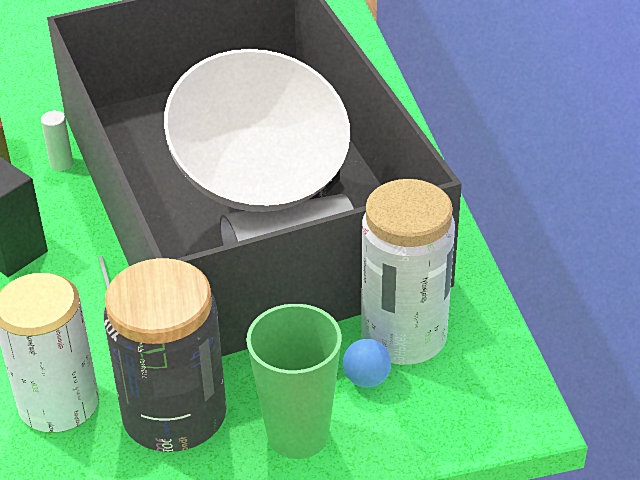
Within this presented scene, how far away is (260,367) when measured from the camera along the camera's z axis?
96.6cm

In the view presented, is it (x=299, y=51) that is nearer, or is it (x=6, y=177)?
(x=6, y=177)

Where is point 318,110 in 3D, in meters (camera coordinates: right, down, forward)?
(-0.001, -0.118, 1.203)

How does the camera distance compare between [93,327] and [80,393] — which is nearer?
[80,393]

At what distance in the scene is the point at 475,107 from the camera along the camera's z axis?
2.050m

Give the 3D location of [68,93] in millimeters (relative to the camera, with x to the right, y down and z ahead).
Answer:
(-244, -142, 1286)

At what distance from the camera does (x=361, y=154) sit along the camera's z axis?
1306mm

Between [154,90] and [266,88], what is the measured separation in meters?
0.211

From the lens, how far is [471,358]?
1.114 m

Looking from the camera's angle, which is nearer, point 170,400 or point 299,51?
point 170,400

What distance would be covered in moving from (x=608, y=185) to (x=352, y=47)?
476mm

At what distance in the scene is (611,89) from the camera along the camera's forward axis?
152.6 centimetres

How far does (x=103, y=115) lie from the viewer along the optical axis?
1363 mm

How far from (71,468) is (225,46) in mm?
524

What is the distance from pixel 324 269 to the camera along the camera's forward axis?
109.9 centimetres

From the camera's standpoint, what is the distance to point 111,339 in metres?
0.977

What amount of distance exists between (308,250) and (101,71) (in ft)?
1.266

